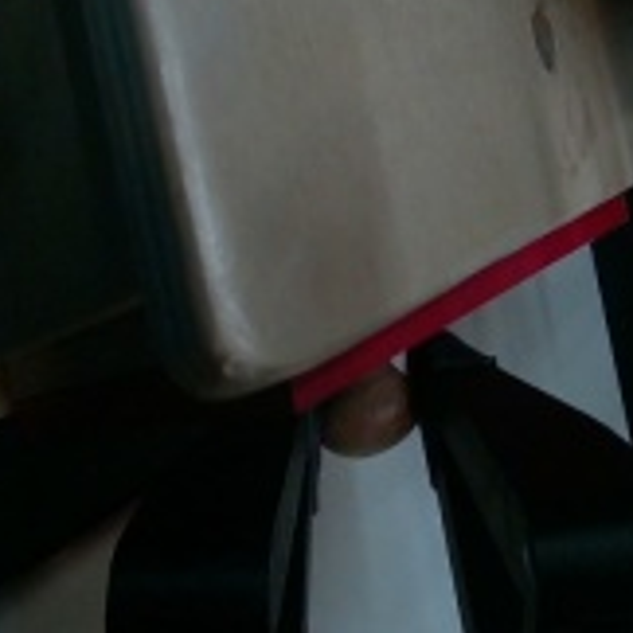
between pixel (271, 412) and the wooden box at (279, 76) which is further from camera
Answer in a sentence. Pixel (271, 412) is further away.
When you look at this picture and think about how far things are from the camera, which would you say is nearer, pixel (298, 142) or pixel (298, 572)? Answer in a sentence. It looks like pixel (298, 142) is nearer.
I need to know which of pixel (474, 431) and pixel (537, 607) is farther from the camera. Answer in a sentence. Pixel (474, 431) is deeper.
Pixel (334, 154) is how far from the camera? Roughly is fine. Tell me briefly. About 81 millimetres from the camera.
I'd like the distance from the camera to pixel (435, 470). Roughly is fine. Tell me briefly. Approximately 123 millimetres.
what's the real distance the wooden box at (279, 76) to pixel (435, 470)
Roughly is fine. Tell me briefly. Somewhere around 72 millimetres.
